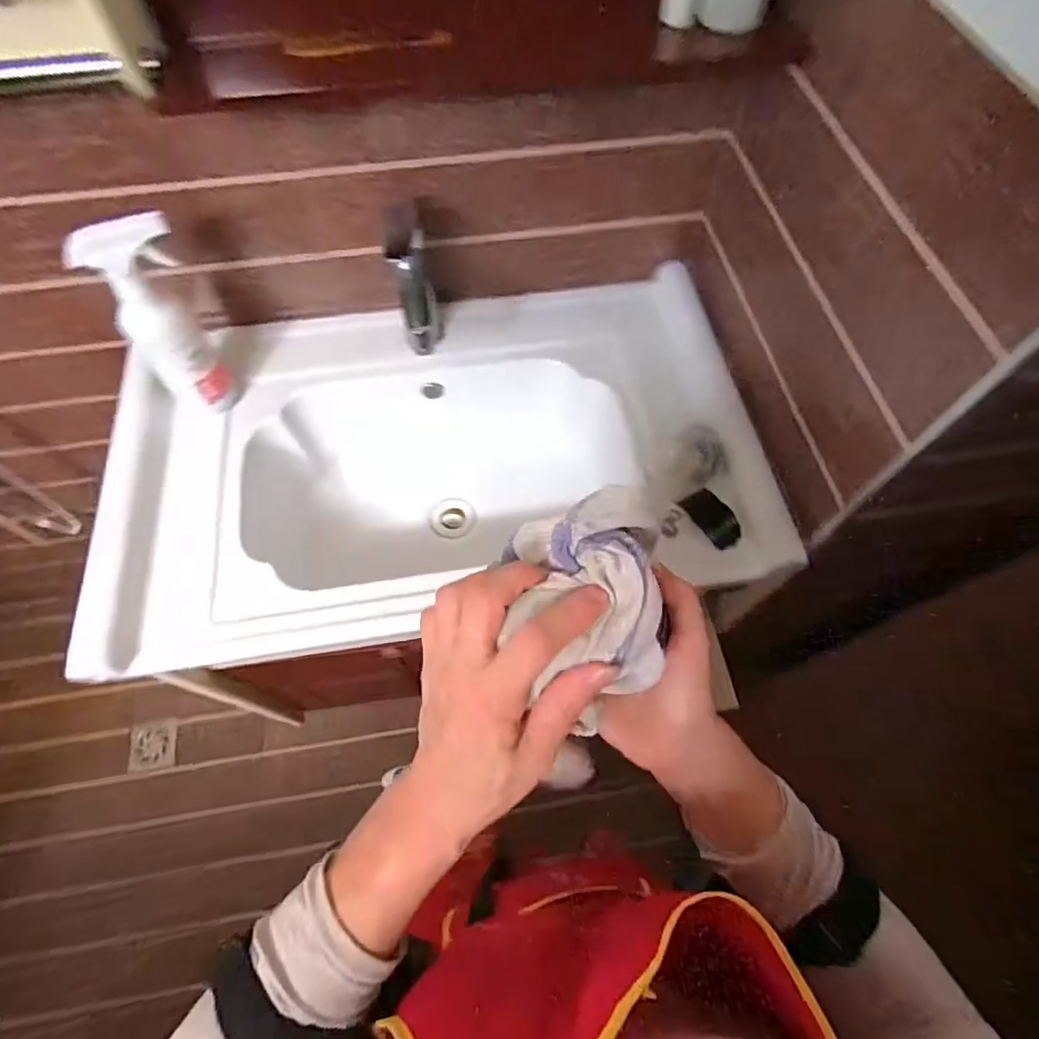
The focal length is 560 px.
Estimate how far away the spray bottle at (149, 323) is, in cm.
60.5
